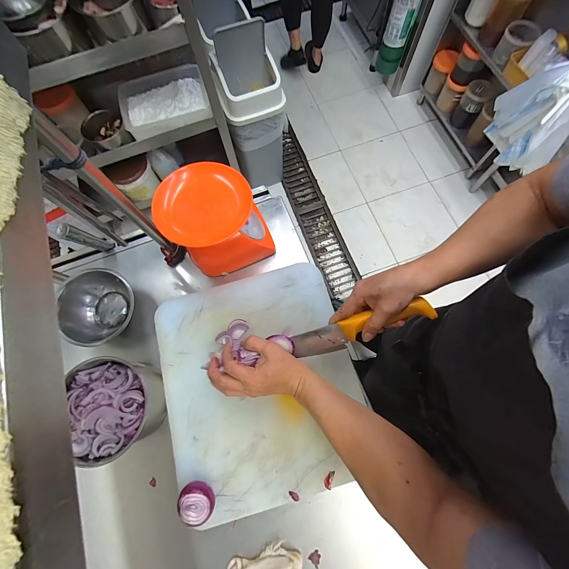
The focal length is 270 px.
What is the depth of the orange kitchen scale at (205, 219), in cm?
50.9
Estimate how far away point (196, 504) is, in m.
0.407
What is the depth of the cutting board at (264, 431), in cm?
49.9
